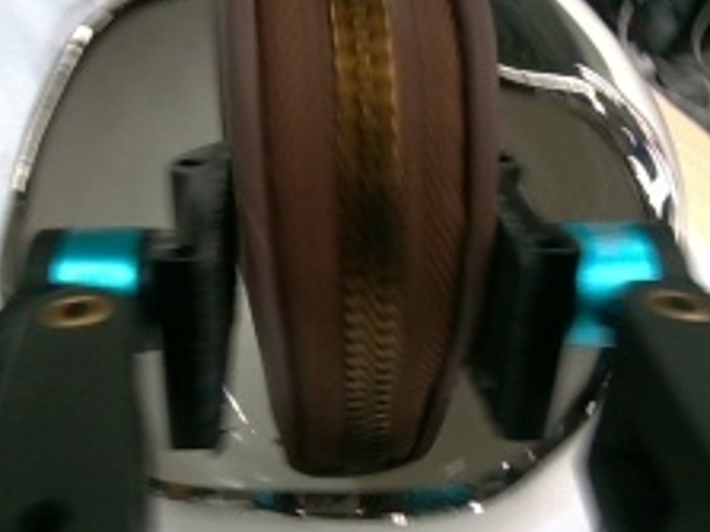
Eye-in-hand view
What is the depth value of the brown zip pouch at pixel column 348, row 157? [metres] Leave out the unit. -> 0.085
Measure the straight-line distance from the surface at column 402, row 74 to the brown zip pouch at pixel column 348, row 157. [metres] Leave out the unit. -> 0.012
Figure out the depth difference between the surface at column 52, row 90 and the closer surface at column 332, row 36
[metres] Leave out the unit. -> 0.054
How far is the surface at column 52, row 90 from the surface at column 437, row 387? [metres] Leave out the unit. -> 0.098
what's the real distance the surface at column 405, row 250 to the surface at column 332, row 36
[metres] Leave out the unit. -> 0.028
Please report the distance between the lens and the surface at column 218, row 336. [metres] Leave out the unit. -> 0.089
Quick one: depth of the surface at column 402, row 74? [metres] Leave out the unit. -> 0.084
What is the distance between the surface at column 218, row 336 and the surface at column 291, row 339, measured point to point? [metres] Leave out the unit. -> 0.011
